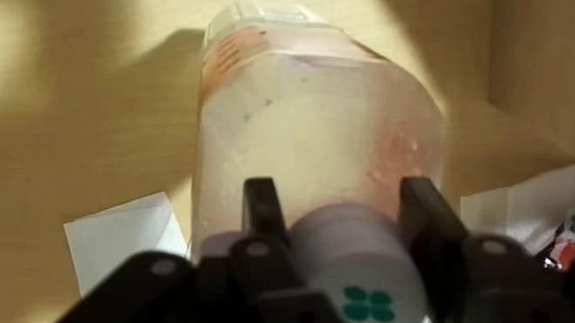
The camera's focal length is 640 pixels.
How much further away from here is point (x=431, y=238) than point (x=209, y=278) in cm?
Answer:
Approximately 2.9 cm
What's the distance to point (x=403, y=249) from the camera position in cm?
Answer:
Approximately 15.6 cm
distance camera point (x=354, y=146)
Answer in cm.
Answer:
Approximately 18.0 cm
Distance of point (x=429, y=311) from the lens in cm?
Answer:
Approximately 15.5 cm
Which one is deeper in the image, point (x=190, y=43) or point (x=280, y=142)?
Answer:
Point (x=190, y=43)
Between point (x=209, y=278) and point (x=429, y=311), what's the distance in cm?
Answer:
Approximately 5.9 cm
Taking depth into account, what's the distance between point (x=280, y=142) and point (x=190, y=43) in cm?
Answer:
Approximately 36.5 cm
